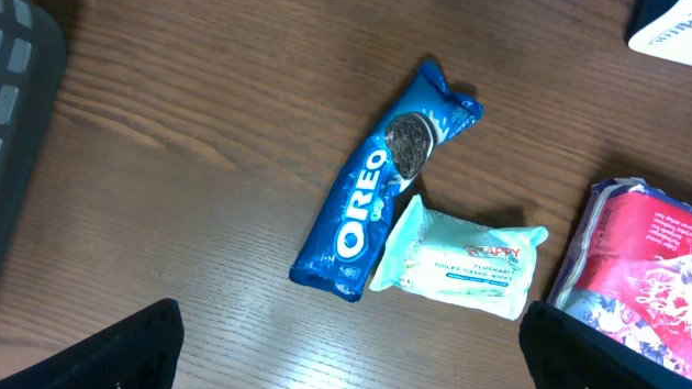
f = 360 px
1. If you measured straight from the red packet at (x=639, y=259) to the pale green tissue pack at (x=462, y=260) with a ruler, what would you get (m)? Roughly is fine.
around 0.11 m
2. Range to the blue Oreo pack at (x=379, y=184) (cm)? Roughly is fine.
around 26 cm
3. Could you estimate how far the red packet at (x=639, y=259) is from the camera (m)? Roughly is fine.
around 0.23 m
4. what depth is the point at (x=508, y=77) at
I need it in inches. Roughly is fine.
around 11 in
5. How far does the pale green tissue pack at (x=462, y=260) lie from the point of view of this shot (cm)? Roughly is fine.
around 26 cm
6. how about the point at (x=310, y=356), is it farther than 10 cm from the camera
yes
